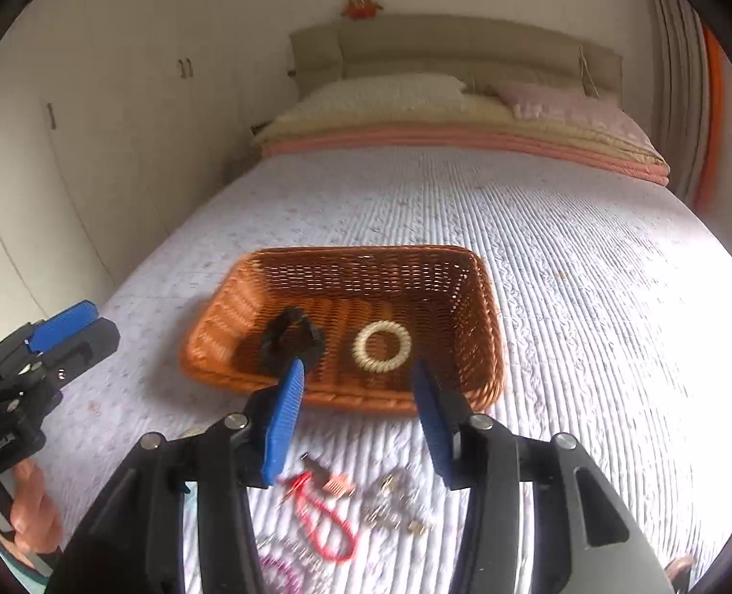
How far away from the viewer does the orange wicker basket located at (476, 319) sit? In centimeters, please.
25.5 cm.

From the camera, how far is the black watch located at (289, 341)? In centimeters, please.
28.3 cm.

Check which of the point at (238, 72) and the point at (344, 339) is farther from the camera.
The point at (238, 72).

